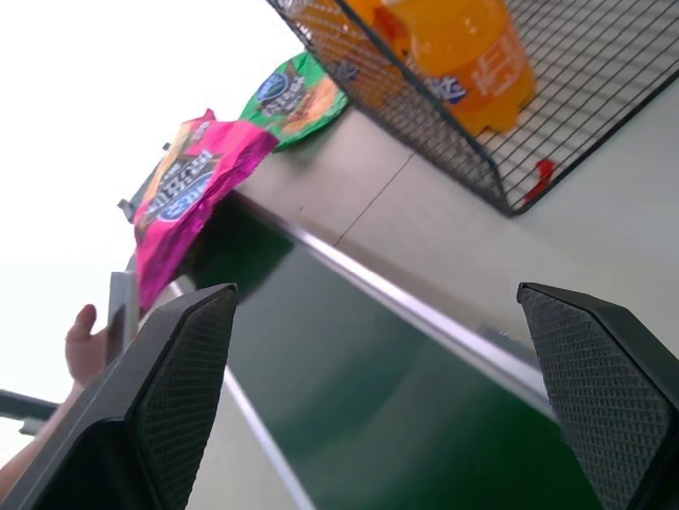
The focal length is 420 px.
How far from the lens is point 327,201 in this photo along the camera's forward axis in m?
0.383

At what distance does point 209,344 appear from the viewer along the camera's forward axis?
84mm

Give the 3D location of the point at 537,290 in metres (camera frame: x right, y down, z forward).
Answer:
(0.045, 0.007, 0.095)

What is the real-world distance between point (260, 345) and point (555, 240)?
16.7cm

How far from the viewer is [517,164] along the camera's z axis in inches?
10.54

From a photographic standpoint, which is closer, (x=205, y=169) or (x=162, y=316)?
(x=162, y=316)

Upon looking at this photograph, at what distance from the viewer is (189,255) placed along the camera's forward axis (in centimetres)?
34.6

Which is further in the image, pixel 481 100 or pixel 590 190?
pixel 481 100

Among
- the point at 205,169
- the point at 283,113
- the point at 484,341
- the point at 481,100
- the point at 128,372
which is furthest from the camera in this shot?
the point at 283,113

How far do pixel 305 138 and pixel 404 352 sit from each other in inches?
13.97

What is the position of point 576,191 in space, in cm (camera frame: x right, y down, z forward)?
(13.0, -3.7, 23.0)

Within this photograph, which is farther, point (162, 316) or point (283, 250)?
point (283, 250)

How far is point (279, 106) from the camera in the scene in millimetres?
524

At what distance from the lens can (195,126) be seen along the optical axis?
383 mm

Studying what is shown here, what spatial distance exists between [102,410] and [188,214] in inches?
10.46

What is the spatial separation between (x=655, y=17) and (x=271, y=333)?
0.989ft

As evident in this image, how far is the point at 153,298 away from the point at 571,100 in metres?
0.332

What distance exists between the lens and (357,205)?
353 mm

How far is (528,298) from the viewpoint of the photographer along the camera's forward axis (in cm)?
9.8

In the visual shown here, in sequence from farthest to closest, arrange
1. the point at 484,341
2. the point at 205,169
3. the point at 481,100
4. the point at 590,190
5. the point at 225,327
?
1. the point at 205,169
2. the point at 481,100
3. the point at 590,190
4. the point at 484,341
5. the point at 225,327

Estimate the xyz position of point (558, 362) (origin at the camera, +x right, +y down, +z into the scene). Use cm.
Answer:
(4.5, 2.2, 8.6)

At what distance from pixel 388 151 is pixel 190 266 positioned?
0.630 feet

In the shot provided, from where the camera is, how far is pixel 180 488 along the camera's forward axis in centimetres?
6.9
